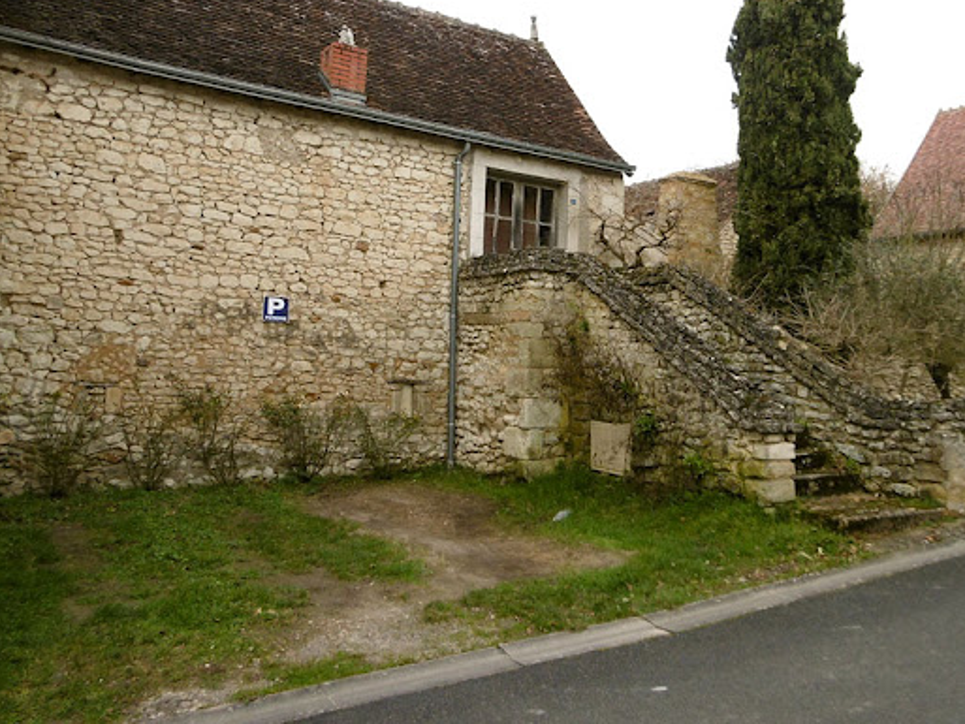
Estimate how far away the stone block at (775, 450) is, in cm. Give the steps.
Edges: (750, 450), (795, 451)
True size ≈ 42.4 cm
Apparent size = √((795 - 750)² + (451 - 450)²) = 45 px
Focal length ≈ 740 px
Distance = focal length · true size / apparent size = 740 · 42.4 / 45 = 697.2 cm
